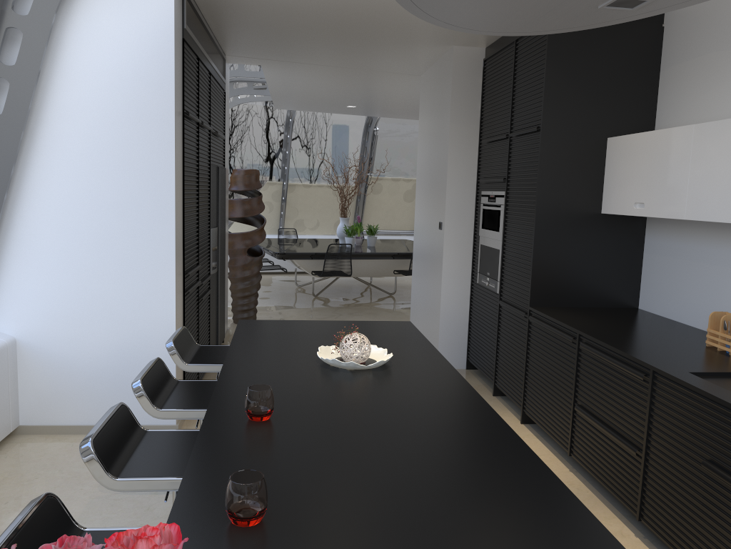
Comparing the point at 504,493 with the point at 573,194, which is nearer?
the point at 504,493

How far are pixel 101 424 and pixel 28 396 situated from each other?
96.0 inches

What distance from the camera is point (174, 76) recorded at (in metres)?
3.87

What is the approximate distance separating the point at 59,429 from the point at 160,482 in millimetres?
2584

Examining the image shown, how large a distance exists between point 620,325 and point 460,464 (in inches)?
96.7

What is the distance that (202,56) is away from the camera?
190 inches

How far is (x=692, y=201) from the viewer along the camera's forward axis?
342 cm

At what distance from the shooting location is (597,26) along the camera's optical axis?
121 cm

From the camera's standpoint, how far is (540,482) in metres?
1.69

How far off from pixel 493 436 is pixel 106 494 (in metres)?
2.28

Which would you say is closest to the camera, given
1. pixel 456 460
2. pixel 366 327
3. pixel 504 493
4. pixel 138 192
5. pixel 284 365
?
pixel 504 493

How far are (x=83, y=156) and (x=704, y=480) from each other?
3.71 metres

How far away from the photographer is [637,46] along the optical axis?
4280 mm

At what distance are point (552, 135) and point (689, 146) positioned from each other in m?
1.00

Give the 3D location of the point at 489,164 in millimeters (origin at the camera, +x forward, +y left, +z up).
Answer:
(5396, -1056, 940)

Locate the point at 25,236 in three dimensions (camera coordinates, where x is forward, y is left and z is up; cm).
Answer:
(390, 210, 24)

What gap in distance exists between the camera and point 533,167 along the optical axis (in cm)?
443

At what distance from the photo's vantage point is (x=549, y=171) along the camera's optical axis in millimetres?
4318

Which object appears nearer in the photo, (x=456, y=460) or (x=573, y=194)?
(x=456, y=460)

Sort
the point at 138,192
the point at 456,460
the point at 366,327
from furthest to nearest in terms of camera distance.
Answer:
1. the point at 138,192
2. the point at 366,327
3. the point at 456,460

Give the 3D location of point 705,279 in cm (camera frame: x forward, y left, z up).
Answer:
(382, -205, -3)

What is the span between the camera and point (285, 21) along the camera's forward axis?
4.91 meters

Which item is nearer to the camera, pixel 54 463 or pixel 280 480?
pixel 280 480
